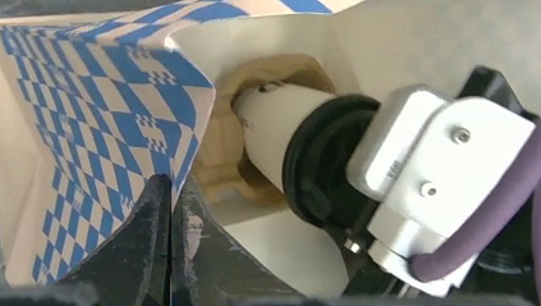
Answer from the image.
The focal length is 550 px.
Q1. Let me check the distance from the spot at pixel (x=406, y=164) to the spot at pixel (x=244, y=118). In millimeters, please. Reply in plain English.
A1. ~219 mm

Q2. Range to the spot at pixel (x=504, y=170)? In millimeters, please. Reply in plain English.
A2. Roughly 191 mm from the viewpoint.

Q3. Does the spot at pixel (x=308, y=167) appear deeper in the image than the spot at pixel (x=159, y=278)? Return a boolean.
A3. True

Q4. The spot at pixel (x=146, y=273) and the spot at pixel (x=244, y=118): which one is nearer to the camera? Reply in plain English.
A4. It's the spot at pixel (x=146, y=273).

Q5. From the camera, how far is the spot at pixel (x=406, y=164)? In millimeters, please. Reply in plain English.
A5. Maybe 194 mm.

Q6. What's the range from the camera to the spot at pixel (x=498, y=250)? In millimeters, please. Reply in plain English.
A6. Depth: 241 mm.

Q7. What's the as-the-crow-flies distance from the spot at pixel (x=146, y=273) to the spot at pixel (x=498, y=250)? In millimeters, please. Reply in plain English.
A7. Roughly 192 mm in a straight line.

